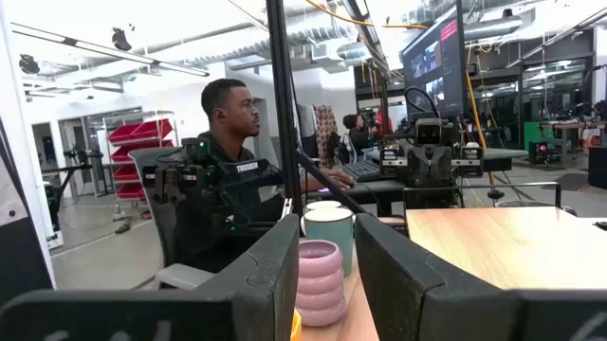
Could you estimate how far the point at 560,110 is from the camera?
482.7 cm

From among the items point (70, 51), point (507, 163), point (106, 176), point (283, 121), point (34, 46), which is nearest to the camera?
point (283, 121)

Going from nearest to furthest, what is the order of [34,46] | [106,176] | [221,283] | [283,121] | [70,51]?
[221,283]
[283,121]
[34,46]
[70,51]
[106,176]

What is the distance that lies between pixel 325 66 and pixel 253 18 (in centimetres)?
149.0

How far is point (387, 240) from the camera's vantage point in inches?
3.30

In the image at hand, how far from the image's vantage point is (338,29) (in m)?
4.439

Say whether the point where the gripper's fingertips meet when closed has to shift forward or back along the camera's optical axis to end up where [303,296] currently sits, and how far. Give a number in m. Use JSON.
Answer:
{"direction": "forward", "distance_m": 0.323}

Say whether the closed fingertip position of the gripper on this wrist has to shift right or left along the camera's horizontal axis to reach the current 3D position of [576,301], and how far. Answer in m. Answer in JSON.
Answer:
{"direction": "right", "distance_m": 0.021}

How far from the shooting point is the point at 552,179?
4.291 meters

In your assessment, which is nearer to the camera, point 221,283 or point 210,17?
point 221,283

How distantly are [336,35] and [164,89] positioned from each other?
111.83 inches

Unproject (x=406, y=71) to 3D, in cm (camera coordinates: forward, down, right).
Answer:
(153.3, -50.7, 52.6)

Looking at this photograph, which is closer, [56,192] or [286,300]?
[286,300]

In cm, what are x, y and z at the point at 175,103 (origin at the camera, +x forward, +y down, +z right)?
(503.7, -114.1, -202.9)

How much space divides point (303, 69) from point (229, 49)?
125.8cm

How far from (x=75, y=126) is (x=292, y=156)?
17.740ft

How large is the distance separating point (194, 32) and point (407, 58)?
3.864 m

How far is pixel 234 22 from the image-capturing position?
4373 mm

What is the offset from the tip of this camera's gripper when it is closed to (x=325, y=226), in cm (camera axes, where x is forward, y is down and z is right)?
(45.2, 7.8, 3.5)

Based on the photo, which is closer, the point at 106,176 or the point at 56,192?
the point at 56,192

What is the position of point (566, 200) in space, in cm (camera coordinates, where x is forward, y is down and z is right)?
(351.5, 30.5, 304.9)

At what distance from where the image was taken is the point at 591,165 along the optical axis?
3970 mm

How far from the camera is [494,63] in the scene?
16.457 ft

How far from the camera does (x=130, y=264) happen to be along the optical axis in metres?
2.990

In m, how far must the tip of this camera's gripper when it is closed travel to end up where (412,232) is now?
0.300

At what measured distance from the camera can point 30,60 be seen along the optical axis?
4.332 meters

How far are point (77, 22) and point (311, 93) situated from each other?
3330mm
